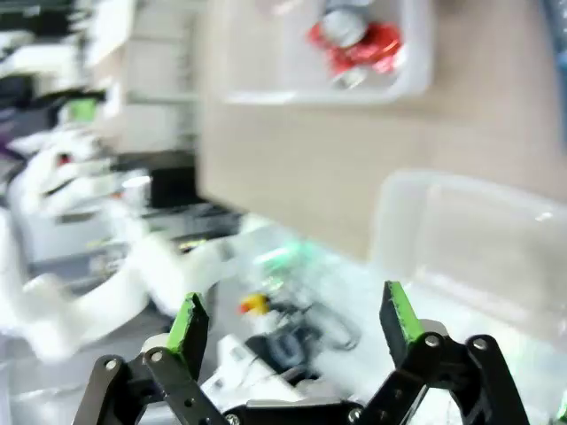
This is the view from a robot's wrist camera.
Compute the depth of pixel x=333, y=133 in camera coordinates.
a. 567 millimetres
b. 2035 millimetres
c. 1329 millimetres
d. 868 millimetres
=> a. 567 millimetres
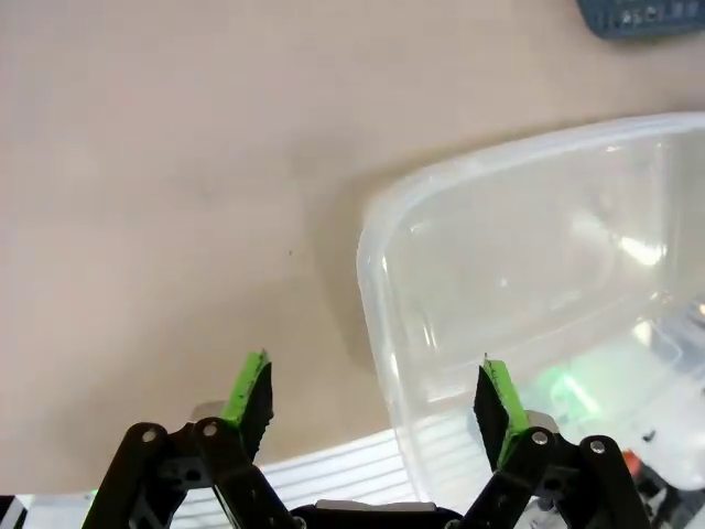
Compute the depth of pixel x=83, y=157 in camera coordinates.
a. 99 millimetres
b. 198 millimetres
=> b. 198 millimetres
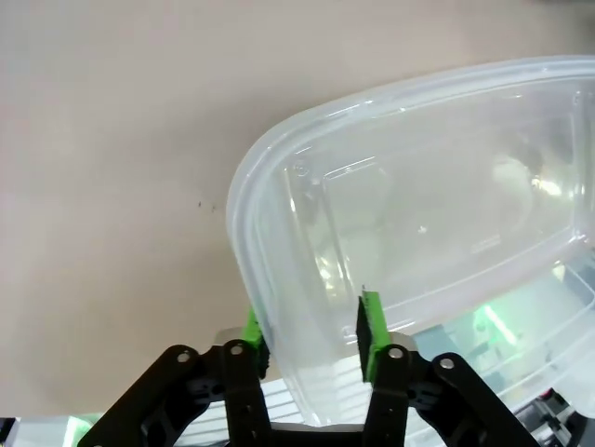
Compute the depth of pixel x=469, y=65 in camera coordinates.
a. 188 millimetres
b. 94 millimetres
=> a. 188 millimetres
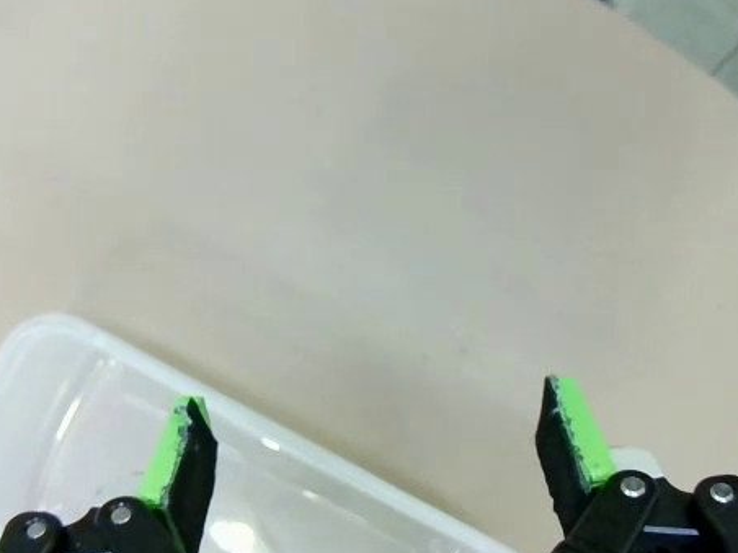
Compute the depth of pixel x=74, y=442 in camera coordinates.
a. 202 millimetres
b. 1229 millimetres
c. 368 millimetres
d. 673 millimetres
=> c. 368 millimetres
